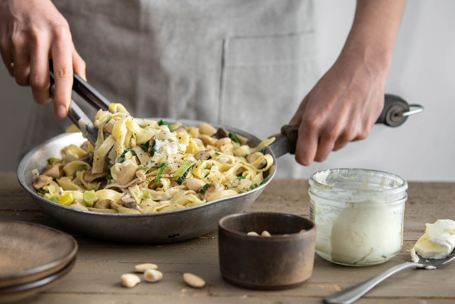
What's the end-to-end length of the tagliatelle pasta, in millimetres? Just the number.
246
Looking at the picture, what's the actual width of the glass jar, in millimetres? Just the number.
91
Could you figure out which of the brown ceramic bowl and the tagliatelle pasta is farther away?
tagliatelle pasta
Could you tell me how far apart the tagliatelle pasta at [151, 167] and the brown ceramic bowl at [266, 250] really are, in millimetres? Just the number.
196
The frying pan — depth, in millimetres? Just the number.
627
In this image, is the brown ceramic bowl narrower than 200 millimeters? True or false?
true
